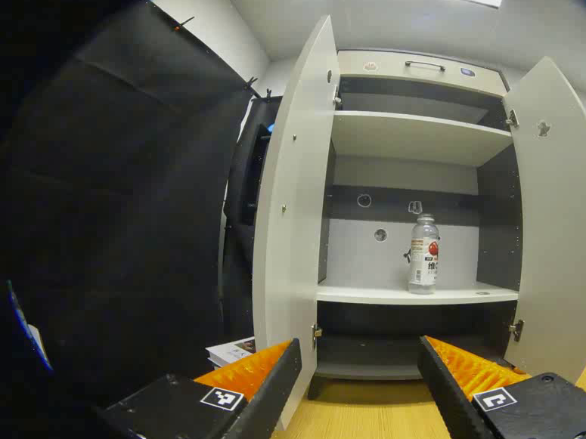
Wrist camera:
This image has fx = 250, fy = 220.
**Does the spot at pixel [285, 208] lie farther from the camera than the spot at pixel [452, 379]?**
Yes.

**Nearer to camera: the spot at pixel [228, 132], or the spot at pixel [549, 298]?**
The spot at pixel [549, 298].

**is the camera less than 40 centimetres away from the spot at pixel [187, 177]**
No.

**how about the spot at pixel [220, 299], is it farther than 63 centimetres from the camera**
Yes.

